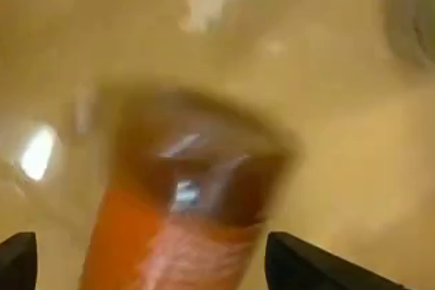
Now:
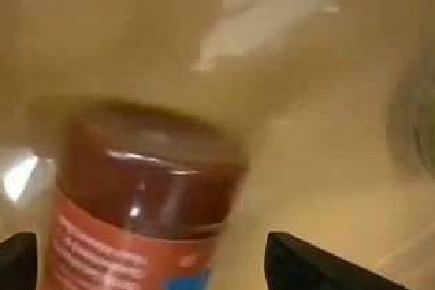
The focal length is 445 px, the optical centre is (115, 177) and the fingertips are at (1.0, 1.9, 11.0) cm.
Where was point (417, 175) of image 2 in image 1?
[423, 68]
